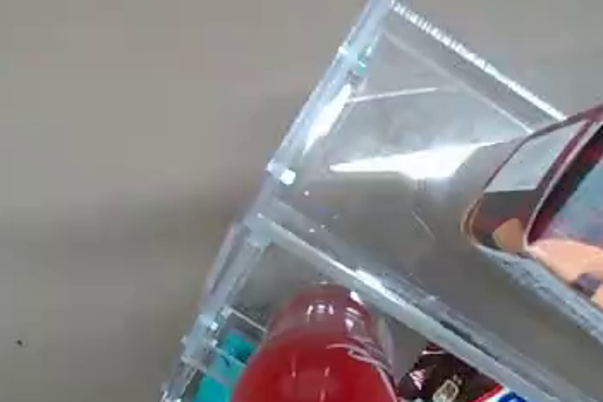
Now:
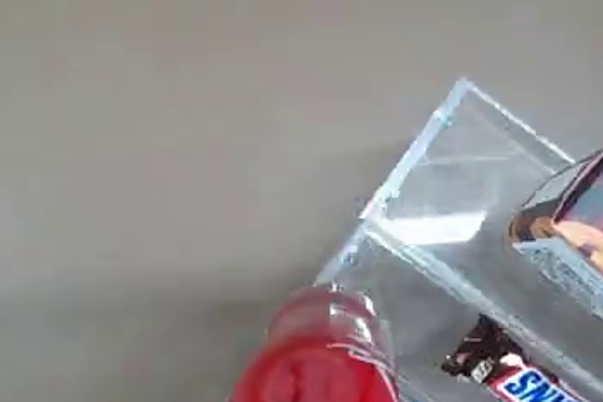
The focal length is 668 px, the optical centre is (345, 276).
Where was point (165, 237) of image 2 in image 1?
[42, 228]
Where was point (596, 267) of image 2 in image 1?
[602, 309]
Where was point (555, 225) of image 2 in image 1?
[532, 246]
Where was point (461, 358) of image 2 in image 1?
[419, 377]
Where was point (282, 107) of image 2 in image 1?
[175, 47]
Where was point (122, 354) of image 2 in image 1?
[6, 377]
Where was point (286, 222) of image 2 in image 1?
[193, 199]
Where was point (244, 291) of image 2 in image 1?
[149, 289]
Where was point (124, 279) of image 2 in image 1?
out of view
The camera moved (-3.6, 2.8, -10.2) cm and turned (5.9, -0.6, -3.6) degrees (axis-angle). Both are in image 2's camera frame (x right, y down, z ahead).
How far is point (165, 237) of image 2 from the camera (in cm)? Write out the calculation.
In image 1: (42, 228)
Lens distortion: small
Corrected for the turn = (42, 228) rotated by (-5.9, 0.6, 3.6) degrees = (53, 278)
Disparity in x = 53 - 165 = -112 px
Pixels from centre = 53 - 345 = -292 px
Depth = (focal length · move right - pixels from centre · move ahead) / disparity = (668 · (-3.6) - (-292) · (-10.2)) / (-112) = (-2404.8 - 2978.4) / (-112) = -5383.2 / (-112) = 48.1 cm
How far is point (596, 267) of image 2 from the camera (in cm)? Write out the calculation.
In image 1: (602, 309)
Lens distortion: small
Corrected for the turn = (602, 309) rotated by (-5.9, 0.6, 3.6) degrees = (608, 395)
Disparity in y = 395 - 267 = 128 px
Pixels from centre = 395 - 276 = 119 px
Depth = (focal length · move down - pixels from centre · move ahead) / disparity = (668 · 2.8 - 119 · (-10.2)) / 128 = (1870.4 - (-1213.8)) / 128 = 3084.2 / 128 = 24.1 cm
